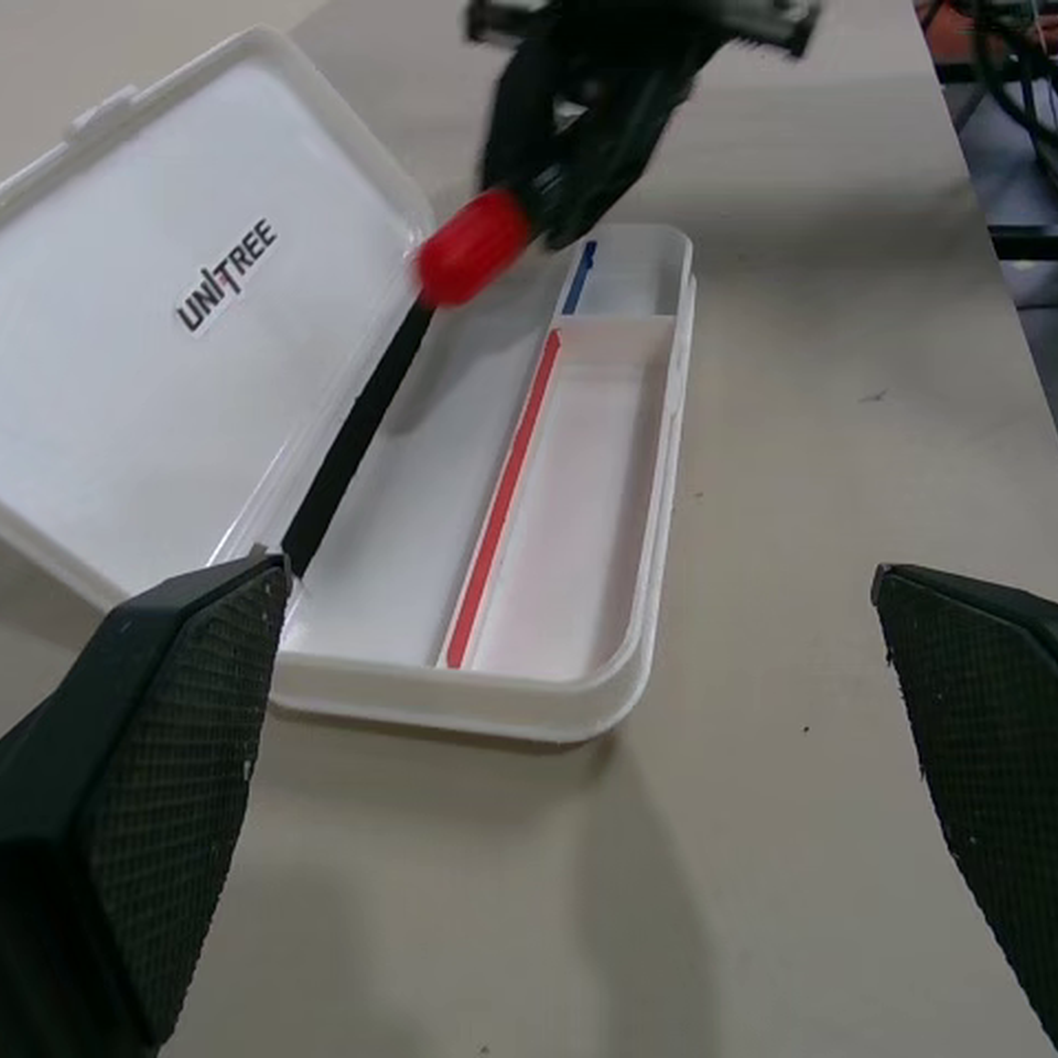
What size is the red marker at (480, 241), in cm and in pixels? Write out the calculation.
Actual size ~ 3.5 cm
Endpoints: (424, 290), (521, 207)
Size in the image = sqrt((521 - 424)**2 + (290 - 207)**2) = 128 px
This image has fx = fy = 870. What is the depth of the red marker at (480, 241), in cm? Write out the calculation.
Distance = focal length * actual size / size in the image = 870 * 3.5 / 128 = 23.8 cm
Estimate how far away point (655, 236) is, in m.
0.296
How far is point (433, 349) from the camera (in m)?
0.284
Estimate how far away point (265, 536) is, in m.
0.211
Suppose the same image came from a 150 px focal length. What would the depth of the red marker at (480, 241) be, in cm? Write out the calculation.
Distance = focal length * actual size / size in the image = 150 * 3.5 / 128 = 4.1 cm
